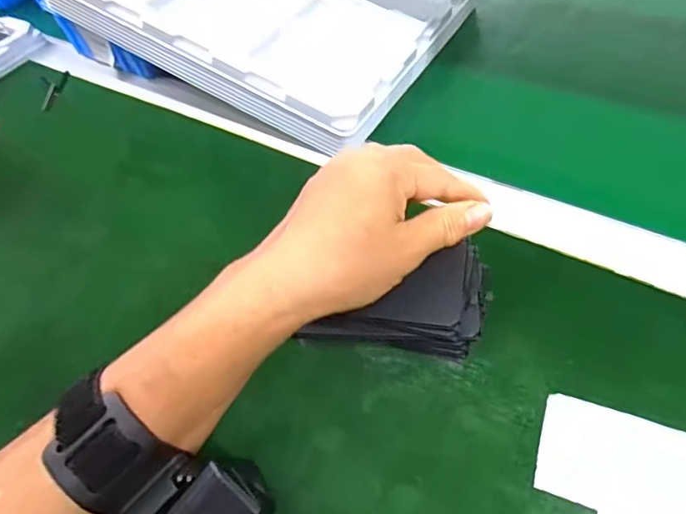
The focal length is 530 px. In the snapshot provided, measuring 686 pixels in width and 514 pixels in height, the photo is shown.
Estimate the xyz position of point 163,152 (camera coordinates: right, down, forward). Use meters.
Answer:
(-0.150, -0.089, 0.451)

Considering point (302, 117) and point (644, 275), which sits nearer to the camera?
point (644, 275)

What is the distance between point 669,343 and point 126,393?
0.283 m

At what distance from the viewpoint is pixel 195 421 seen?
245 mm

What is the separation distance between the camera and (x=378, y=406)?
29.8 centimetres

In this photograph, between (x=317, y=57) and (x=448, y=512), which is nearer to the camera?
(x=448, y=512)

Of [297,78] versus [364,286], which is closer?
[364,286]

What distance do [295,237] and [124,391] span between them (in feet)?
0.316

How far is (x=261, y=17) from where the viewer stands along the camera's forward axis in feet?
1.451

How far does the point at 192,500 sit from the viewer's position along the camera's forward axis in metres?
0.234

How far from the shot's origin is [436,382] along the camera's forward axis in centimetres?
30.0

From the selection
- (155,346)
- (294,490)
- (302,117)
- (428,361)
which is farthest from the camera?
(302,117)

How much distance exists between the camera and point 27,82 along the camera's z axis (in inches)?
21.92

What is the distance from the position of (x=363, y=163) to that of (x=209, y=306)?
0.320 ft

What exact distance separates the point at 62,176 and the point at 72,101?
0.333ft

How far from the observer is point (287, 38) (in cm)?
42.9

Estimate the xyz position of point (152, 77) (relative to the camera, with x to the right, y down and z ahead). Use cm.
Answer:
(-19.1, -18.2, 53.4)

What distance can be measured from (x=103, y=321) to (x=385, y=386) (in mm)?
205

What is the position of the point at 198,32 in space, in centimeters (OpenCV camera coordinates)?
(-11.6, -18.4, 42.4)

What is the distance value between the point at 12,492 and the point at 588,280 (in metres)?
0.308

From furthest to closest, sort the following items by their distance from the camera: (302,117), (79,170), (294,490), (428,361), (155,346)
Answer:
1. (79,170)
2. (302,117)
3. (428,361)
4. (294,490)
5. (155,346)

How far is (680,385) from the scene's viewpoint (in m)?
0.279

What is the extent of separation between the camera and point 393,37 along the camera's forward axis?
1.437 feet
